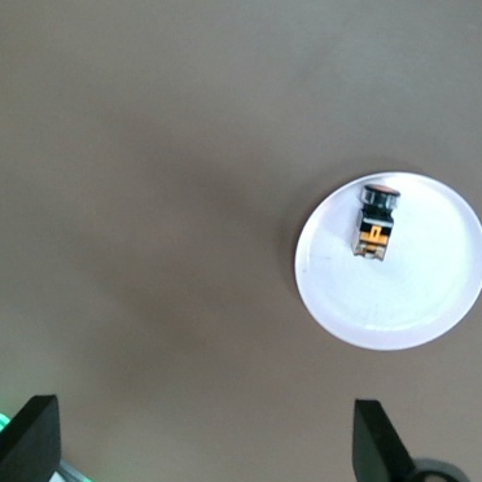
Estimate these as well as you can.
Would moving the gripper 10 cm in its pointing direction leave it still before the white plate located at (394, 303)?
yes

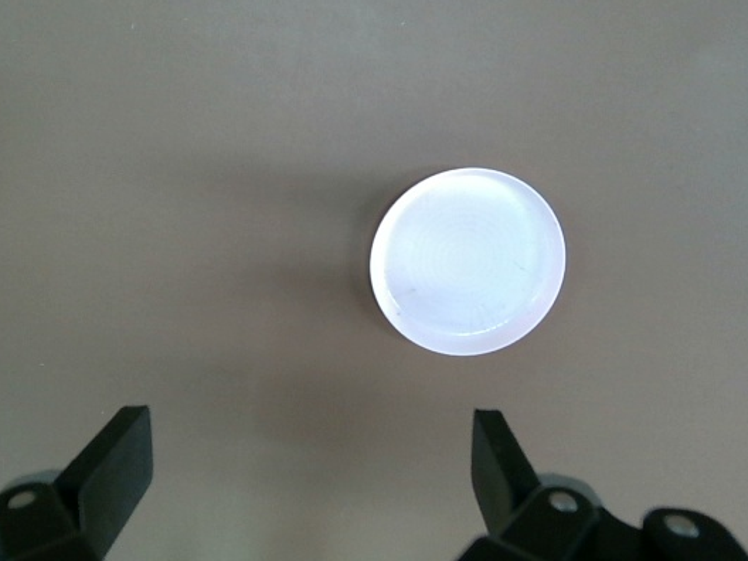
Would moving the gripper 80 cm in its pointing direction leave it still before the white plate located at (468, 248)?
no

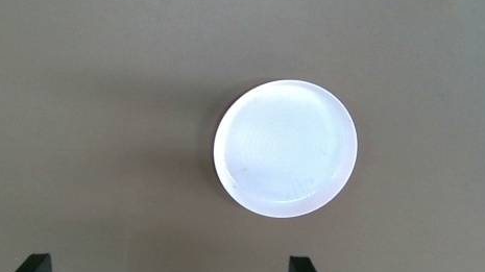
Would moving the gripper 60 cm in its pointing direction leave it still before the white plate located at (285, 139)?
no

